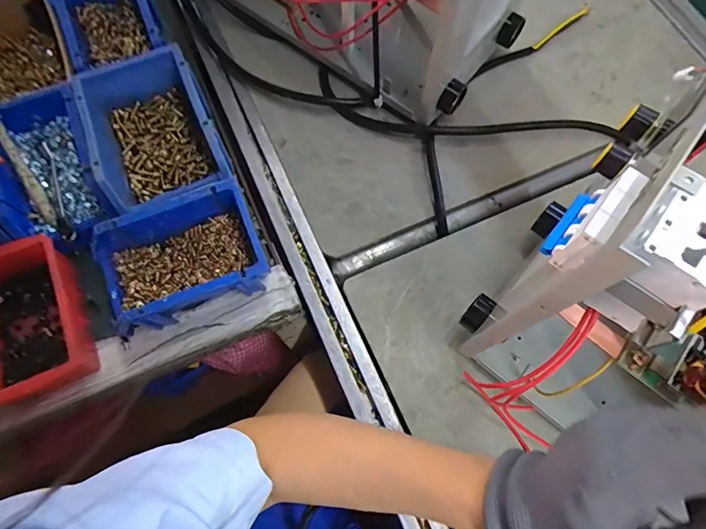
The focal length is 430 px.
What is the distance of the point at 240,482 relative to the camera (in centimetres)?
29.3

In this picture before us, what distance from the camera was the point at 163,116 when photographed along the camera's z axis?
50.4 cm

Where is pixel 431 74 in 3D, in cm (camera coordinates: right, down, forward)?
(8.5, -20.4, 45.9)

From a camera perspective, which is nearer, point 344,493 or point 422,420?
point 344,493

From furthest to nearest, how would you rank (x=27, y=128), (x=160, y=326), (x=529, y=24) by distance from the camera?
1. (x=529, y=24)
2. (x=27, y=128)
3. (x=160, y=326)

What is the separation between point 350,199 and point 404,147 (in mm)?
98

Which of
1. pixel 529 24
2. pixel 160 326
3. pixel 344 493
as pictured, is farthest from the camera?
pixel 529 24

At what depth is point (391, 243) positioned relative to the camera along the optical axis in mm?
517

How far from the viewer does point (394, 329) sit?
0.47 m

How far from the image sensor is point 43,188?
0.46 meters

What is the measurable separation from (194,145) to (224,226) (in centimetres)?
12.1

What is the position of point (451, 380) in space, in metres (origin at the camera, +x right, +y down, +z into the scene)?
(0.105, 0.124, 0.457)

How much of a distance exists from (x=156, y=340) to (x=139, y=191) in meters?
0.16

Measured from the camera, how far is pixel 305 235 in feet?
1.68

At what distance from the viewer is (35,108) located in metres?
0.47

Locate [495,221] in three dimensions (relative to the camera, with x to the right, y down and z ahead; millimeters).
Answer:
(169, -50, 506)

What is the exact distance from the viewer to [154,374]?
445mm

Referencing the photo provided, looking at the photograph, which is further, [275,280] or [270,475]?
[275,280]

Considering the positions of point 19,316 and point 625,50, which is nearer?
point 19,316

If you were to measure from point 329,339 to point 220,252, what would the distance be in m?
0.15

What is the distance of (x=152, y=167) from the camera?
1.570 feet

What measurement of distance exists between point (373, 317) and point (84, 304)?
1.006 ft

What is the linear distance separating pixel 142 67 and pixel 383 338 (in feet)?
1.33
